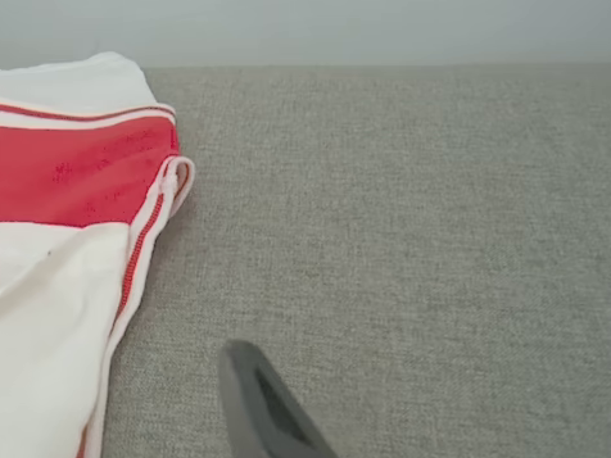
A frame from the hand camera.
closer one? the surface at (109, 407) / the surface at (301, 85)
surface at (109, 407)
Next, the distance between the surface at (367, 84) and the surface at (301, 85). [inches] A rough figure will do. Number only.
1
Let me know whether the surface at (556, 244) is farther from the camera than 18 in. Answer yes or no.
No
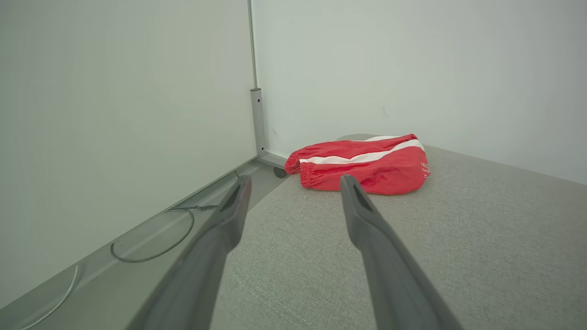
closer one? the surface at (35, 165) / the surface at (201, 60)
surface at (35, 165)
Next, the distance between the surface at (201, 60) and the surface at (236, 307). [inches] A rough figure will do. Number only.
27
Let me know whether the surface at (428, 50) is farther from the camera than 11 in. Answer yes or no.
Yes
